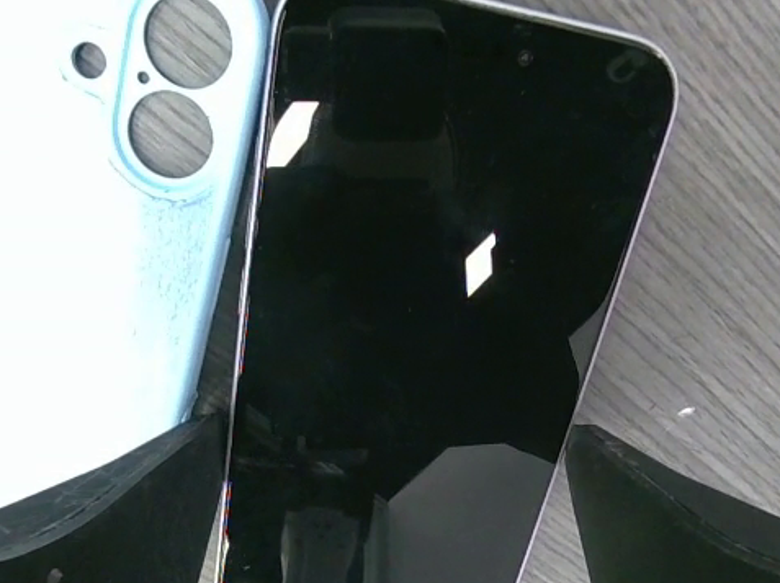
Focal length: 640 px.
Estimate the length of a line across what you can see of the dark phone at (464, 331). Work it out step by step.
Physical size ≈ 7.7 cm
Edges: (249, 303), (594, 349)
Size in the image = √((594 − 249)² + (349 − 303)²) = 348 px
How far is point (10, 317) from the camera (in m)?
0.136
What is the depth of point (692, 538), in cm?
8.5
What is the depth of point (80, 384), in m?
0.142
